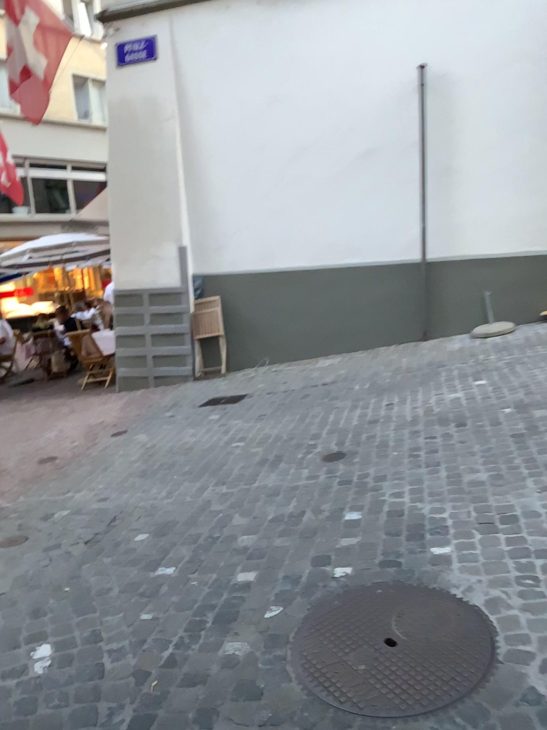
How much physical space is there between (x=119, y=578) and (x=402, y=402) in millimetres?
2716

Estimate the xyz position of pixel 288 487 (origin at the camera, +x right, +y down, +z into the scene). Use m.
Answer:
(0.09, 0.78, 3.65)

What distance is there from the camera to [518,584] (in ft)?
7.54

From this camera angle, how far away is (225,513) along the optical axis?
3439mm

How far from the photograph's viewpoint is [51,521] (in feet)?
12.3

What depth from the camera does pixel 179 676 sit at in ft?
6.94

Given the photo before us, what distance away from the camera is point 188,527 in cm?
332

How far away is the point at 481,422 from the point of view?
4.02m

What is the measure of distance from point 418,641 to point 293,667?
440 mm

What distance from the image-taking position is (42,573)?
3.01 meters

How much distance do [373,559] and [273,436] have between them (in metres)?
2.08

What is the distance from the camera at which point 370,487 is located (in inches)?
134

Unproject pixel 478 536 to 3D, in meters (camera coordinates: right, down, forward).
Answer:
(0.91, 0.79, 2.68)

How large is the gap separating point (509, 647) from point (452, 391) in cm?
296

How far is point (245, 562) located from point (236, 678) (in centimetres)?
79

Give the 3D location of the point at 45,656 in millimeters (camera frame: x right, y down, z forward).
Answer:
(-855, 1126, 2293)

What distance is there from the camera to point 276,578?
264cm
